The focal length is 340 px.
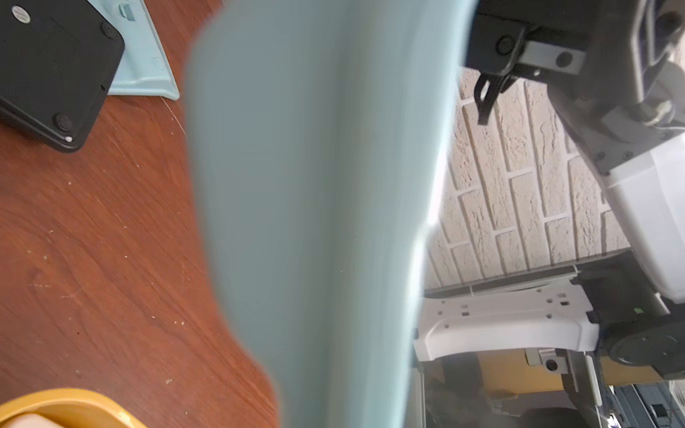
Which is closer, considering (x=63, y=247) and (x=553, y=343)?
(x=63, y=247)

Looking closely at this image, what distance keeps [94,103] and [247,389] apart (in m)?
0.279

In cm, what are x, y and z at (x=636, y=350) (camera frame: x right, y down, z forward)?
(30.4, 13.3, 35.6)

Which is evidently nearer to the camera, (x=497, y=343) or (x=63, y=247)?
(x=63, y=247)

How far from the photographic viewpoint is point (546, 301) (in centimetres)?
42.1

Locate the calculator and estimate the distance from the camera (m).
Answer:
(6, 30), 0.196 m

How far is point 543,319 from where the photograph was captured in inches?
15.94

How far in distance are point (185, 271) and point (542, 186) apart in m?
0.612

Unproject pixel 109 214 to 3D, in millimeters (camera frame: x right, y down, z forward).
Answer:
(-185, 1, 259)

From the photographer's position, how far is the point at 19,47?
0.661ft

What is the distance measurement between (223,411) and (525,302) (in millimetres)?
373

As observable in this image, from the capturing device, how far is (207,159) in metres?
0.070

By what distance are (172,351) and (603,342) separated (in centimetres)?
44.1

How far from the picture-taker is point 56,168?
0.234m

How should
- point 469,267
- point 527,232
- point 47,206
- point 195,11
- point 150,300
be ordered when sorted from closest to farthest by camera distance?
point 47,206, point 150,300, point 195,11, point 527,232, point 469,267

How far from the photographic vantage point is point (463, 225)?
700 mm

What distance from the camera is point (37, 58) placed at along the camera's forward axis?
0.211 meters

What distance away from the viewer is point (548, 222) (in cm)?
67.1
